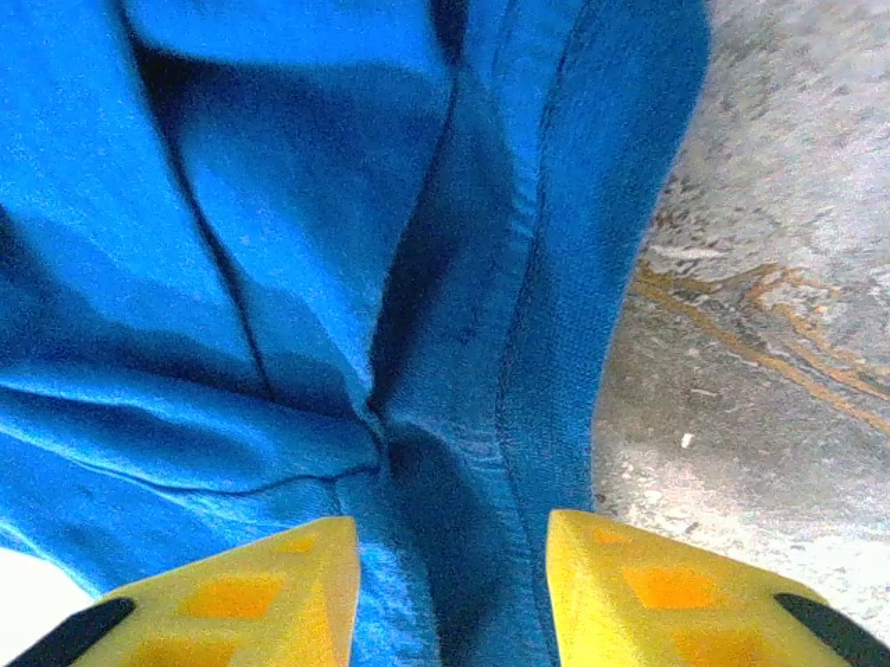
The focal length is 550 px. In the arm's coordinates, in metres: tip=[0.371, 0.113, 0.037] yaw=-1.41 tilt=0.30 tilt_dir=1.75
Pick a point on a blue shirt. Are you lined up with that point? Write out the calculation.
Blue shirt: at (280, 250)
Going straight down, the gripper lands at: (472, 486)
Offset right in the image ~ -0.030 m
Offset up in the image ~ 0.047 m
Image right, in the arm's axes = (cos(yaw), sin(yaw)) = (cos(-1.41), sin(-1.41)) = (0.160, -0.987)
Image up, in the arm's axes = (-sin(yaw), cos(yaw)) = (0.987, 0.160)
Move = offset right * image right + offset up * image up = -0.030 * (0.160, -0.987) + 0.047 * (0.987, 0.160) = (0.042, 0.037) m
New position = tip + move = (0.371, 0.113) + (0.042, 0.037) = (0.413, 0.150) m
Distance to move = sqrt(0.042**2 + 0.037**2) = 0.056 m
Lined up (within 0.02 m)? 0.056 >= 0.02, so no
